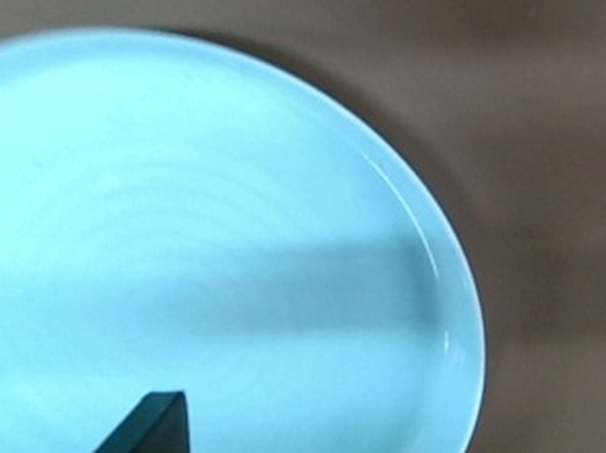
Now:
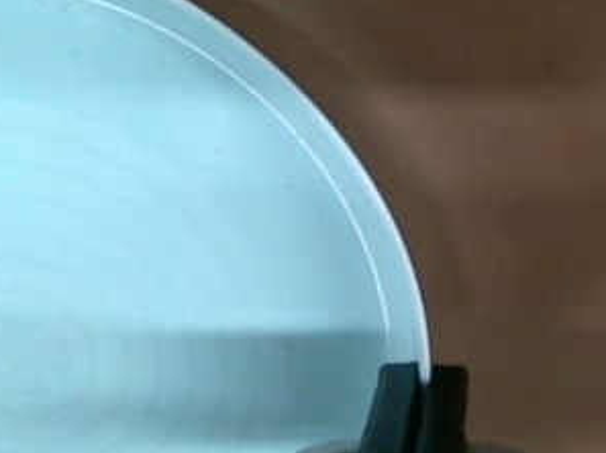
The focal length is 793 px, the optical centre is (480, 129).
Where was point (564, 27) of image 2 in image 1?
[534, 73]
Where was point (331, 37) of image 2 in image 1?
[372, 89]
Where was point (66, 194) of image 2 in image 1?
[191, 210]
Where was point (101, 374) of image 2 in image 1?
[218, 337]
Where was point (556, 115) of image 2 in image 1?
[533, 133]
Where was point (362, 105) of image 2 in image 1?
[396, 134]
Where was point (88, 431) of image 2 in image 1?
[211, 380]
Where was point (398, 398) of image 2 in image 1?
on the gripper
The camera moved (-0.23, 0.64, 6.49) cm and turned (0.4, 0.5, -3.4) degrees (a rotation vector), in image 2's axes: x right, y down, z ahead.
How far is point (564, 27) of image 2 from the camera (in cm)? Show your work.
Same point in image 1: (534, 73)
Lens distortion: small
Without the rotation = (534, 73) rotated by (-0.4, -0.5, 3.4) degrees = (530, 82)
Disparity in y = 82 - 27 = 55 px
Pixels from centre = 82 - 129 = -47 px
Depth = (focal length * move down - pixels from centre * move ahead) / disparity = (793 * 0.64 - (-47) * 6.49) / 55 = (507.52 - (-305.03)) / 55 = 812.55 / 55 = 14.8 cm
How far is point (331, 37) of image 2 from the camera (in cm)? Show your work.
Same point in image 1: (372, 89)
Lens distortion: small
Without the rotation = (372, 89) rotated by (-0.4, -0.5, 3.4) degrees = (367, 88)
Disparity in y = 88 - 37 = 51 px
Pixels from centre = 88 - 129 = -41 px
Depth = (focal length * move down - pixels from centre * move ahead) / disparity = (793 * 0.64 - (-41) * 6.49) / 51 = (507.52 - (-266.09)) / 51 = 773.61 / 51 = 15.2 cm
